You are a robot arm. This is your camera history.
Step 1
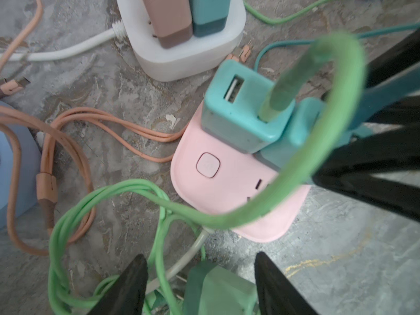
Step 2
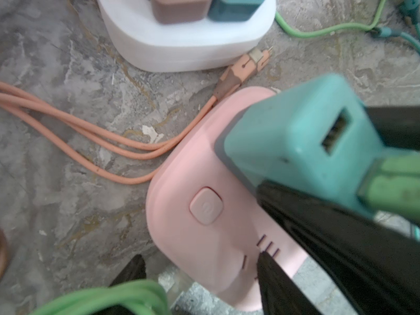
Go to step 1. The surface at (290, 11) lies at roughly 0.185 m from the camera.
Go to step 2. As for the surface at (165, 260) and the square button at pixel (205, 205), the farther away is the surface at (165, 260).
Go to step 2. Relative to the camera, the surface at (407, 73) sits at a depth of 0.200 m.
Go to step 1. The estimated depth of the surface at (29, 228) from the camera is 0.141 m.
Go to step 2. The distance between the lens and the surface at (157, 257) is 0.110 m.
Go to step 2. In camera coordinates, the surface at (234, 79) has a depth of 0.110 m.
